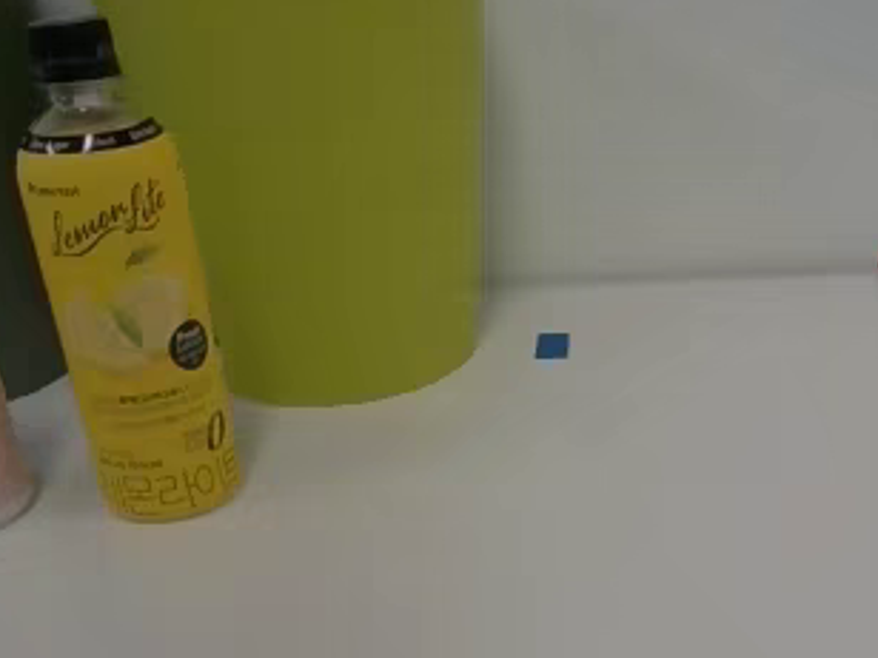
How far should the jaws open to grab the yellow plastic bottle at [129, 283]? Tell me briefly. Probably around 6.2 cm.
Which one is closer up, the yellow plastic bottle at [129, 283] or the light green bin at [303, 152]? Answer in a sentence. The yellow plastic bottle sits closer.
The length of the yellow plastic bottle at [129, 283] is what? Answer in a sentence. It's 20.4 cm long.
